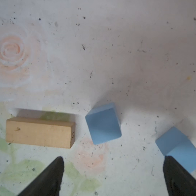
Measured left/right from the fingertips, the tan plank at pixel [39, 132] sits 82 millimetres to the left.
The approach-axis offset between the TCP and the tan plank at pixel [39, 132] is 43 millimetres.
